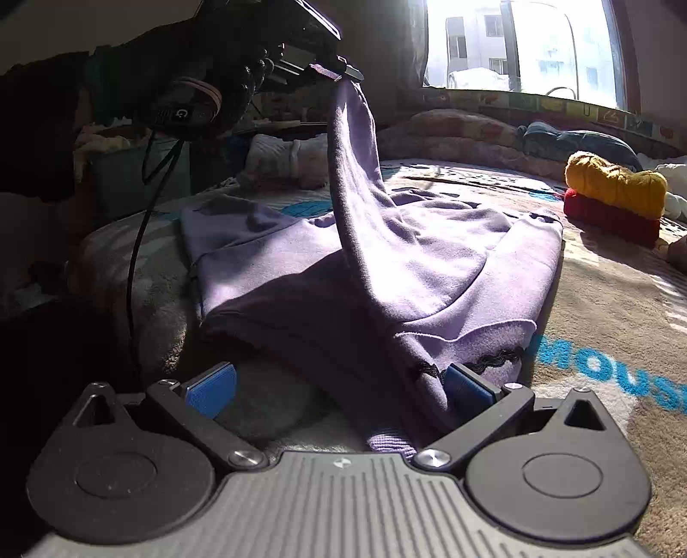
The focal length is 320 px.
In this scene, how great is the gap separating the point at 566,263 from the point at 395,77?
182.1cm

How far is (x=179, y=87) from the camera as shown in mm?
158

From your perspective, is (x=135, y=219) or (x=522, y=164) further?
(x=522, y=164)

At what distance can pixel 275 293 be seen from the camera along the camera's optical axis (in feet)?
0.710

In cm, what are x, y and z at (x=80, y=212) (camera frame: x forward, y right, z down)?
(95.3, -105.2, -31.7)

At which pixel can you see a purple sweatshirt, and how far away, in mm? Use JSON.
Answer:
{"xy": [451, 258], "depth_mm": 250}

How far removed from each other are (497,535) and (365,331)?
0.146 meters

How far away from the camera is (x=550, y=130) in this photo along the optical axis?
1.001m

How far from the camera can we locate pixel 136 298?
0.859 feet

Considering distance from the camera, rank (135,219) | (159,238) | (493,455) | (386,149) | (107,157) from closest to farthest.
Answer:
(493,455)
(159,238)
(135,219)
(107,157)
(386,149)

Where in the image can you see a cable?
(134, 258)

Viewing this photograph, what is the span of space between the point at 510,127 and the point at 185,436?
1.571 m

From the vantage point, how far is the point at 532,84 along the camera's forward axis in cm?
127.0

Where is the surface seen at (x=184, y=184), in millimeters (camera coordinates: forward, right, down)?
(1258, -693, -472)

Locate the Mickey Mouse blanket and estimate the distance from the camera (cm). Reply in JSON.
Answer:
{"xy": [601, 309], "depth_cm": 19.5}

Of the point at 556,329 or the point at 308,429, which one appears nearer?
the point at 308,429

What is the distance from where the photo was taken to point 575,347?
0.162 metres

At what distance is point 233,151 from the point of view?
4.462ft

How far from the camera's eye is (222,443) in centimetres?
6.1

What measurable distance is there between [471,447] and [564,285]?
0.250 meters
